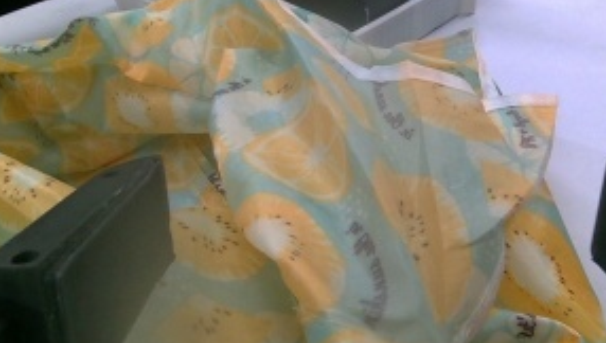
Operator: Check if the spot at pixel (554, 20) is closer to camera than the spot at pixel (90, 274). (yes/no)
Robot: no
Operator: Does the spot at pixel (568, 34) appear closer to the camera than the spot at pixel (571, 113) in this picture? (yes/no)
Robot: no
Operator: what depth is the spot at pixel (443, 22) at
I need it in centimetres.
Robot: about 35.0 centimeters
